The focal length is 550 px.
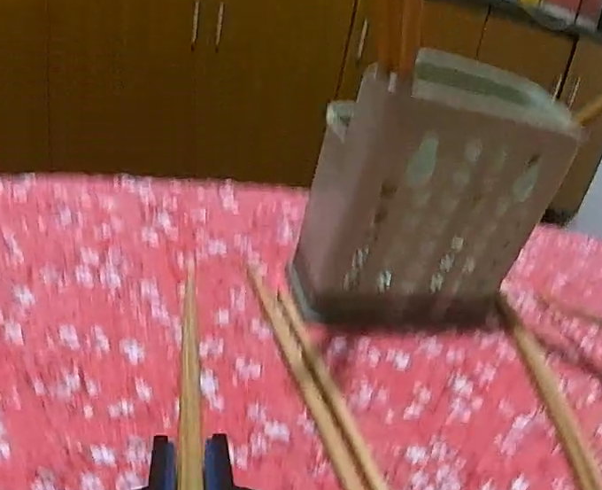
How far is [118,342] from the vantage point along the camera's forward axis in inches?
10.00

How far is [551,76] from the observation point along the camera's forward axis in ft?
5.284

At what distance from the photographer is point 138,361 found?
247 millimetres

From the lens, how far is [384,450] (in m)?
0.241

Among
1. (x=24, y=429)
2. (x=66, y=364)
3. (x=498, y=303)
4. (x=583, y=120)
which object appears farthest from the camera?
(x=498, y=303)

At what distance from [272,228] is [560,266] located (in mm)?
265

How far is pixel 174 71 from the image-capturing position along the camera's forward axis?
50.96 inches

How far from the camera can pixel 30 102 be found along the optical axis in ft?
3.979

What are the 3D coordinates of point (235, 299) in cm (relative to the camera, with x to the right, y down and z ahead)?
(-3.6, 3.0, 30.2)

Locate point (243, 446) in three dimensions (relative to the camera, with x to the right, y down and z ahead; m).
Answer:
(-0.023, 0.087, 0.224)

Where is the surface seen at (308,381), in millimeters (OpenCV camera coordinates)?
(5, 66, 261)

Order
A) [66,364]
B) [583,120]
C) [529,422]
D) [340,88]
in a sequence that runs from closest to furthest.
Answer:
[66,364], [583,120], [529,422], [340,88]

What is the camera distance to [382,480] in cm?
21.9

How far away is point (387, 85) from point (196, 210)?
0.605 feet

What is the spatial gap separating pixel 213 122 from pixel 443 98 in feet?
4.099

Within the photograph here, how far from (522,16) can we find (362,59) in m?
0.552

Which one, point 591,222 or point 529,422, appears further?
point 591,222

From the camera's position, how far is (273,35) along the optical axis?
4.320 ft

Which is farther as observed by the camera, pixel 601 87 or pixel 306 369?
pixel 601 87

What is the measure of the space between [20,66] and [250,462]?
4.117 feet

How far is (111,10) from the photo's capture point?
45.38 inches
